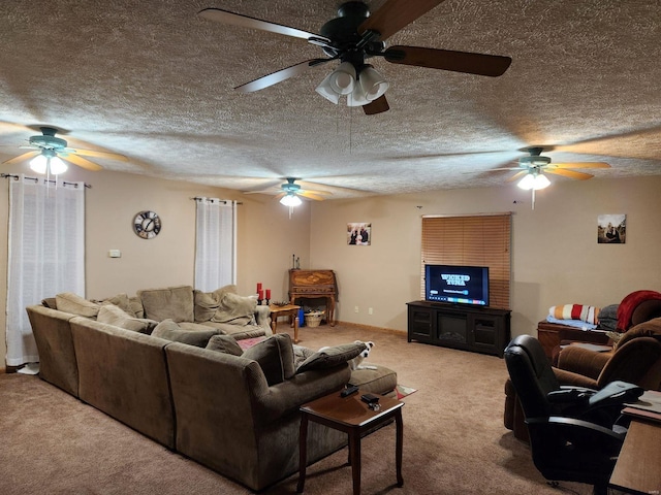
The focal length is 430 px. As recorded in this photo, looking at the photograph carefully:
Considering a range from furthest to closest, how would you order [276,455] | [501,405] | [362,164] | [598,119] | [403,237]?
[403,237] → [362,164] → [501,405] → [598,119] → [276,455]

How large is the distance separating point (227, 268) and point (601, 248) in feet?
17.8

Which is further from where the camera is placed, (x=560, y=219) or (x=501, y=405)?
(x=560, y=219)

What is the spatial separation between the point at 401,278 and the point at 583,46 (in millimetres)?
5490

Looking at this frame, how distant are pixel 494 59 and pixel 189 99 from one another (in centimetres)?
198

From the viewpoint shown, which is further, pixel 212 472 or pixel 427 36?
pixel 212 472

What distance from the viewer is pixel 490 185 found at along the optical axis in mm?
6250

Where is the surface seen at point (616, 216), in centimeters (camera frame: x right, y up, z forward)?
(366, 40, 546)

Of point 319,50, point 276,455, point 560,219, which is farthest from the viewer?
point 560,219

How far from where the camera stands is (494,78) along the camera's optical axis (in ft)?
8.11

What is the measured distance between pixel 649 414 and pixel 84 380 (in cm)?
417

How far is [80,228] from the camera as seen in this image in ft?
17.4

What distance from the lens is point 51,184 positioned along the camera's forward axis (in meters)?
5.04

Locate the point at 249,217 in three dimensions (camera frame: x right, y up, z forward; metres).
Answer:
(-1.43, 0.54, 7.50)

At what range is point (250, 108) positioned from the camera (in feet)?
10.00

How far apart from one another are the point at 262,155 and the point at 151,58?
228cm

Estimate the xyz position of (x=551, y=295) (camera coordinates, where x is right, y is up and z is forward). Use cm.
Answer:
(305, -66, 590)

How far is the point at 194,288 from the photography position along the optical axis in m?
6.56

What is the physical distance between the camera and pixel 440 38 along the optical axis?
6.57ft

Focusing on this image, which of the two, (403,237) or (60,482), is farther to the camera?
(403,237)

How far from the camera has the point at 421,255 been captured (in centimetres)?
705

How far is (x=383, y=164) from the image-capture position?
16.1ft

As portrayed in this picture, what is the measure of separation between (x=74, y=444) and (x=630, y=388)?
11.9ft
